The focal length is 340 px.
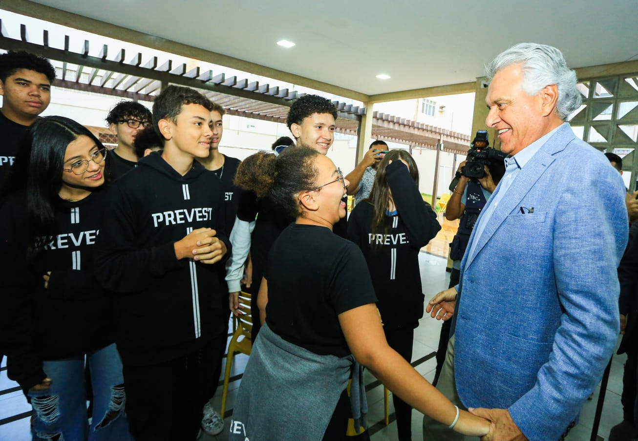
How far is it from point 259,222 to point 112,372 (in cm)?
100

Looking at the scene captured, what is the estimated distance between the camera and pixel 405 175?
6.32 ft

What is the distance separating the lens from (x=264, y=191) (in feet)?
4.46

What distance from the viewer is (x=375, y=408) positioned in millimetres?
2449

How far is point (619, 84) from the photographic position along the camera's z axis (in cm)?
473

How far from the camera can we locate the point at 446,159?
19516mm

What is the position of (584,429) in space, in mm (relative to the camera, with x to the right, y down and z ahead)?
(1857, 1460, 2365)

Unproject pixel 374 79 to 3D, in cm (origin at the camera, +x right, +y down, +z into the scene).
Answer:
(106, -269, 647)

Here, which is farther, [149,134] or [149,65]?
[149,65]

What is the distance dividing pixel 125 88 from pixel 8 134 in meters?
3.63

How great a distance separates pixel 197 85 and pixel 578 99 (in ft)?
17.3

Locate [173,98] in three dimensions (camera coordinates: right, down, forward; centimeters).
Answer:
(-69, -58, 161)

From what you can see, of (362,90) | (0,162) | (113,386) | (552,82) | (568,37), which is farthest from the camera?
(362,90)

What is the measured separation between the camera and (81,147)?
1.49 m

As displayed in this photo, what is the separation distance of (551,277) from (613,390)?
10.0 ft

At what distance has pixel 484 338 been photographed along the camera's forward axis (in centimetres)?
109

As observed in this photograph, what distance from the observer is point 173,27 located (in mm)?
4633

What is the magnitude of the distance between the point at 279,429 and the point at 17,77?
269 cm

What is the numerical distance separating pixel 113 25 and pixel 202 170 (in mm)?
4507

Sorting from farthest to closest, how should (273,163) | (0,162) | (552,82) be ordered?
1. (0,162)
2. (273,163)
3. (552,82)

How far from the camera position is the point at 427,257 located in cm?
722

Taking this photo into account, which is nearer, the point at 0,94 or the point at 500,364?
the point at 500,364

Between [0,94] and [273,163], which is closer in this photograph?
[273,163]
